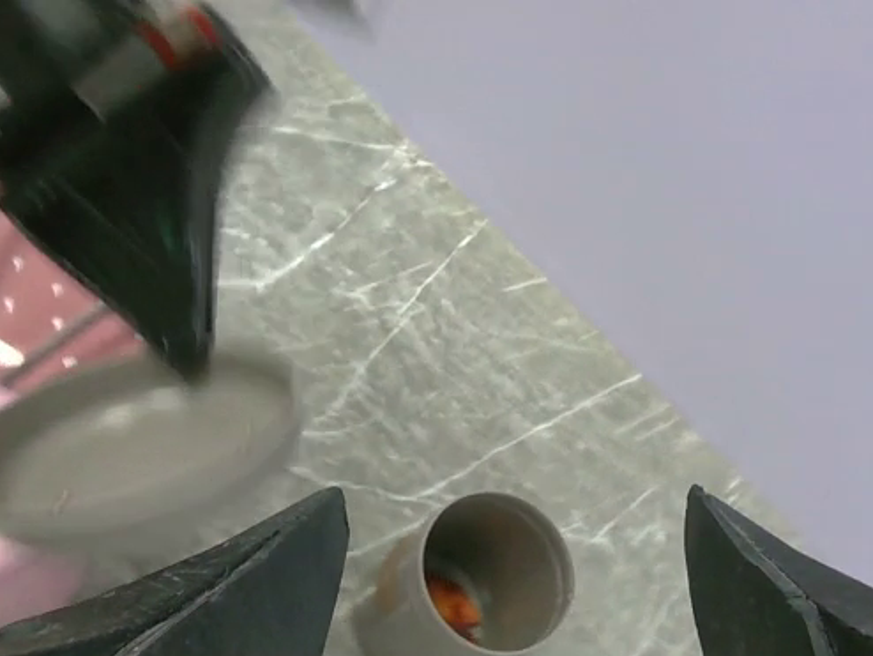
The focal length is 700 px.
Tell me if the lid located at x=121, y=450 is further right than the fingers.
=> no
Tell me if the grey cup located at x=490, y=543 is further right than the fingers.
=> no
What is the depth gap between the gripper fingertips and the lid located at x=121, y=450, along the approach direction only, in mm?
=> about 74 millimetres
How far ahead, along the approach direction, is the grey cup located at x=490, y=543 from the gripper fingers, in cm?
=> about 16.9 centimetres
